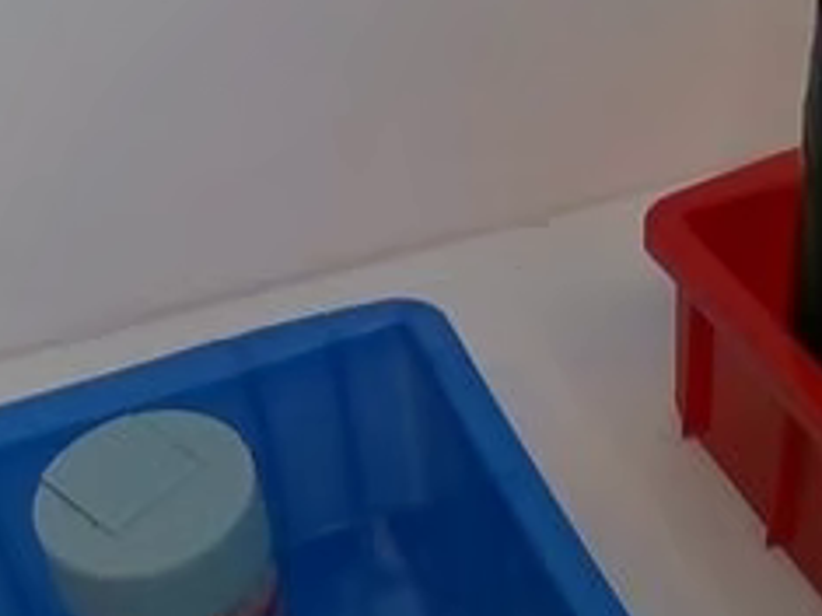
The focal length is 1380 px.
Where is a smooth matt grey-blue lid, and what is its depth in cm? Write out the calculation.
Location: (152, 519)
Edge pixels: (50, 561), (257, 483)
Apparent size = sqrt((257 - 50)^2 + (561 - 483)^2) = 221 px
Real size: about 4.5 cm
Depth = focal length * real size / apparent size = 1380 * 4.5 / 221 = 28.1 cm
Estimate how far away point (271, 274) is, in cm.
48.8
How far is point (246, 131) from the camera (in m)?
0.45
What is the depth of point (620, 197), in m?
0.51
